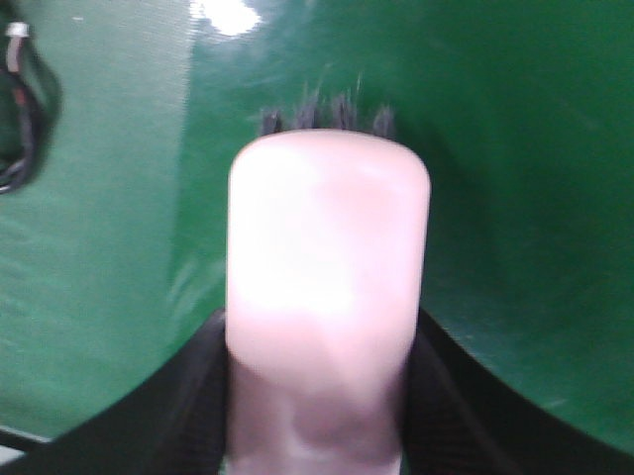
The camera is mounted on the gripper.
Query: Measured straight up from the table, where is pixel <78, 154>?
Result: About 0 mm.
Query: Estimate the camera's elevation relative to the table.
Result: About 173 mm.
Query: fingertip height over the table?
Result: About 74 mm.
